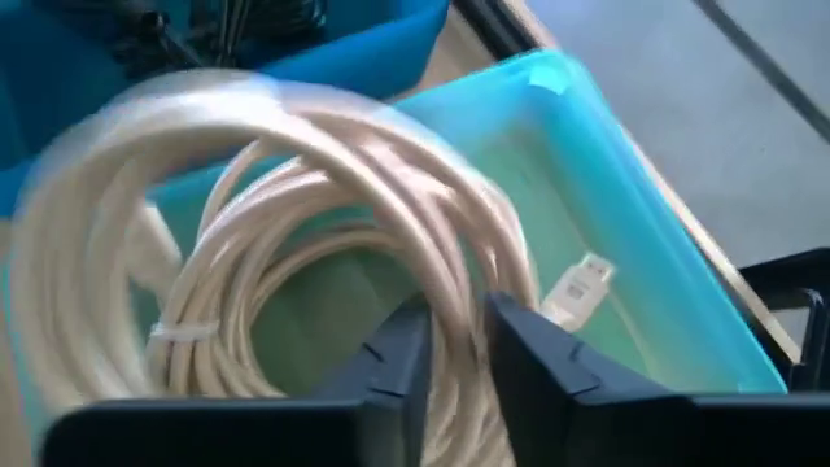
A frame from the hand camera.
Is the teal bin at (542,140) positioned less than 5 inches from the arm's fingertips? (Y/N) N
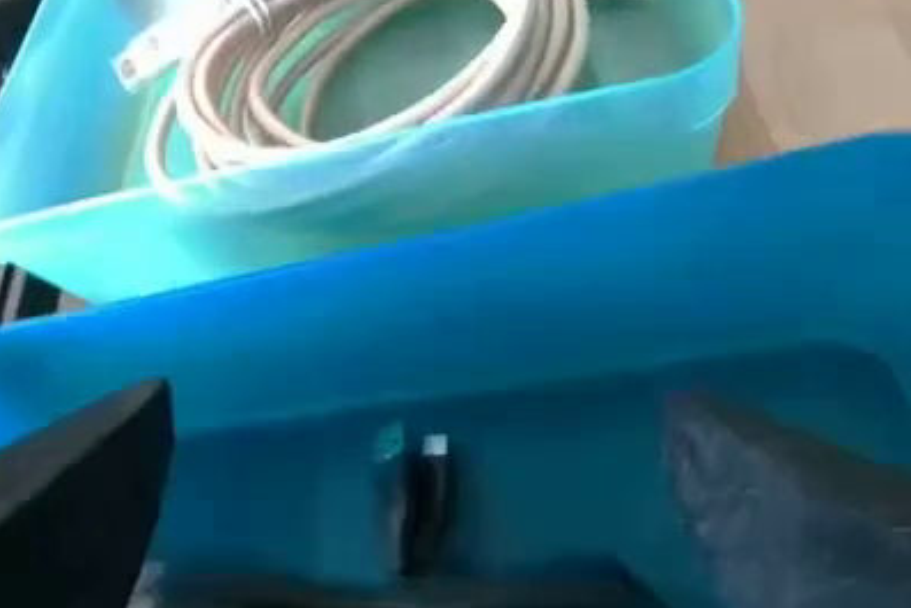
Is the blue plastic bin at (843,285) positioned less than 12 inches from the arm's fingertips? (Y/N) Y
